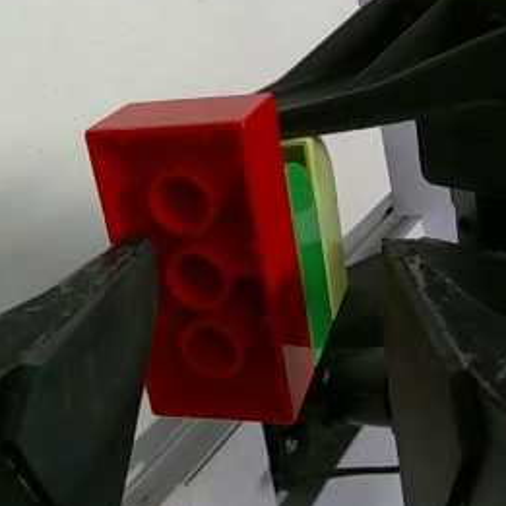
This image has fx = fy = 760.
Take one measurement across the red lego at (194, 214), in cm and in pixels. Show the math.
Real size ≈ 6.8 cm
Edge pixels: (178, 101), (225, 418)
Size in pixels = sqrt((225 - 178)^2 + (418 - 101)^2) = 320 px
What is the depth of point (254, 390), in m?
0.159
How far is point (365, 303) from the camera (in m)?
0.197
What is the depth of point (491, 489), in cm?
6.6
